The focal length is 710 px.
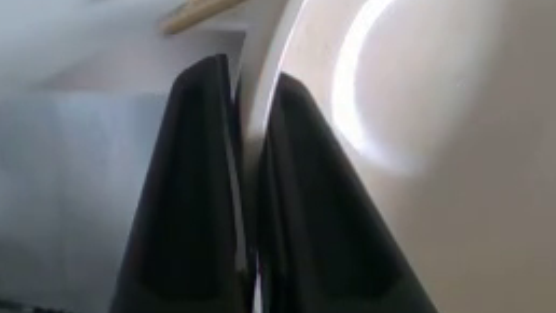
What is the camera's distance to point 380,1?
6.27 inches

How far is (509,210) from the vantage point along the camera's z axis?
0.606 feet

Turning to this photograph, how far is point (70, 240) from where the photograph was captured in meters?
0.886

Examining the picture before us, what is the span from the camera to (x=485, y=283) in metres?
0.180

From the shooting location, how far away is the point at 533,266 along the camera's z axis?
18.2 centimetres

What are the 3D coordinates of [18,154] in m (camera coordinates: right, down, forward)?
(-0.322, -0.003, 0.843)

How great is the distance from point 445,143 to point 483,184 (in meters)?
0.014

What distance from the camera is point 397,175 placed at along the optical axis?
0.179 metres

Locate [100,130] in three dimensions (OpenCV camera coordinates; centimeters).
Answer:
(-23.8, -3.5, 92.1)

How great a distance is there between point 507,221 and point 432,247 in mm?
21

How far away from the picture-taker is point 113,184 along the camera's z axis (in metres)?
0.930

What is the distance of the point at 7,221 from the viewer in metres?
0.832

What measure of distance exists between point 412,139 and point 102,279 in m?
0.801

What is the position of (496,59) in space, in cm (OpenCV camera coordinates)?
(5.2, -2.4, 17.8)

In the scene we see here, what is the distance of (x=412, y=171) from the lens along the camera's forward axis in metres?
0.180
